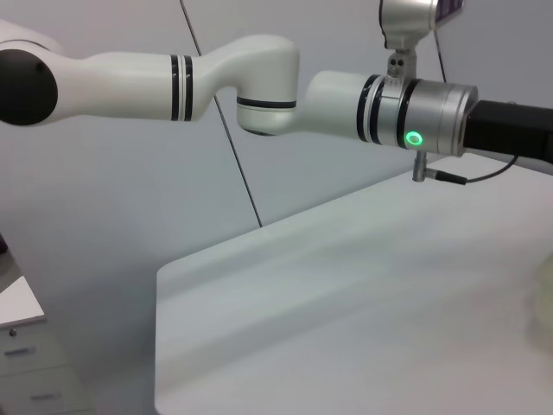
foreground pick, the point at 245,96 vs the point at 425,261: the point at 245,96
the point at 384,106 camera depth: 469 millimetres
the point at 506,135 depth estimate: 436 millimetres
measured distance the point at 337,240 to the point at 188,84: 388 millimetres
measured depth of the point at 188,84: 468 millimetres
